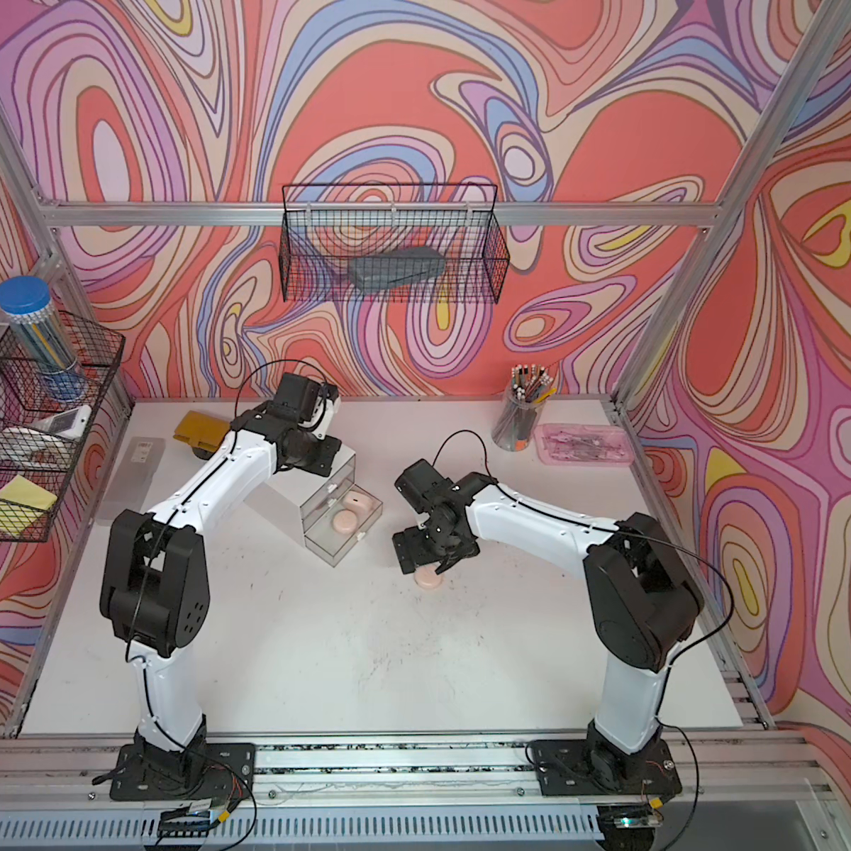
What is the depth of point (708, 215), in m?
0.917
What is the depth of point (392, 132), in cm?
84.5
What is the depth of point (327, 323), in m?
1.116
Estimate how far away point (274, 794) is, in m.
0.732
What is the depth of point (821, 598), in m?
0.743
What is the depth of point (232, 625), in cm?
90.4
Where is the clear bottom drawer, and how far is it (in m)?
(334, 521), 0.997 m
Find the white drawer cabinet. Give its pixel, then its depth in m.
(292, 494), 0.882 m
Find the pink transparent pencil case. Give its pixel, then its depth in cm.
(557, 444), 113.9 cm
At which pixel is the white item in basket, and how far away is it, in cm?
(70, 423), 74.4 cm
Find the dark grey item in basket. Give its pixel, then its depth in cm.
(393, 266), 90.0 cm
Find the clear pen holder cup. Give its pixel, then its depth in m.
(520, 408), 1.055 m
